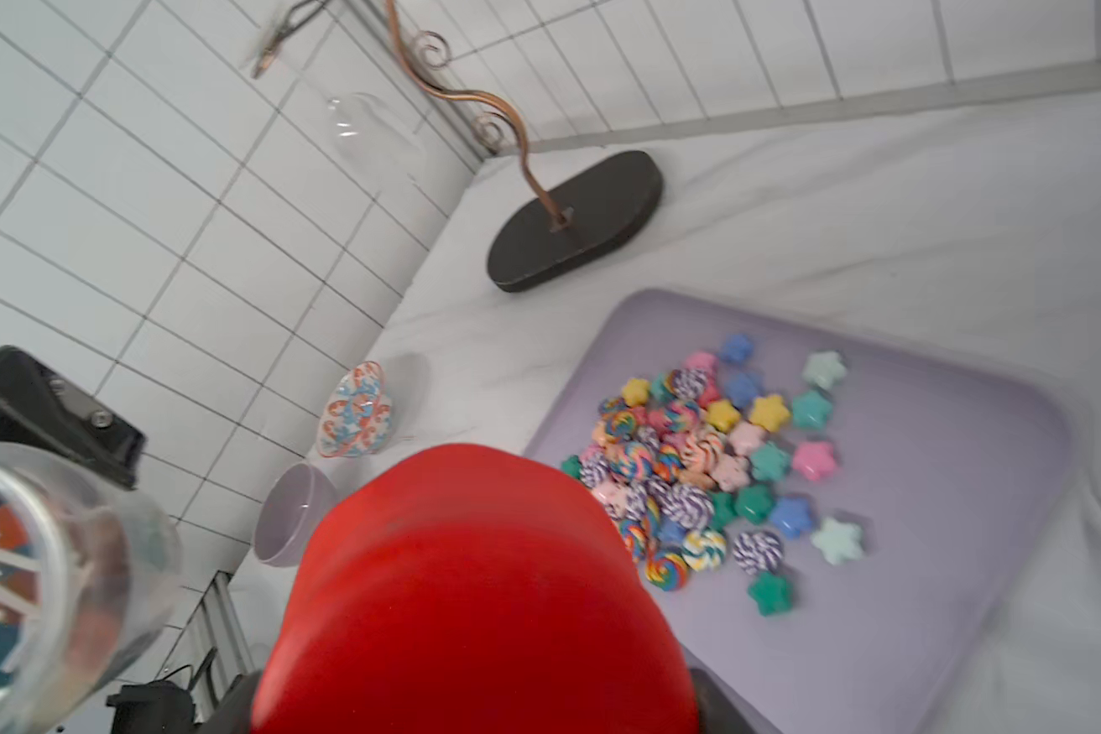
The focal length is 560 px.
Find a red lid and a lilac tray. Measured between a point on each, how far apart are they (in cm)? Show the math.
Red lid: pixel (477, 717), depth ≈ 7.0 cm
Lilac tray: pixel (953, 440), depth ≈ 30.5 cm
Offset across the image ≈ 26.0 cm
Depth offset = 30.5 − 7.0 = 23.5 cm
Total distance = √(offset across the image² + depth offset²) = √(26.0² + 23.5²) = 35.0 cm
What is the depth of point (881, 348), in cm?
35.2
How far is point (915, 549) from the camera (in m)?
0.29
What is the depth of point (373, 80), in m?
0.80
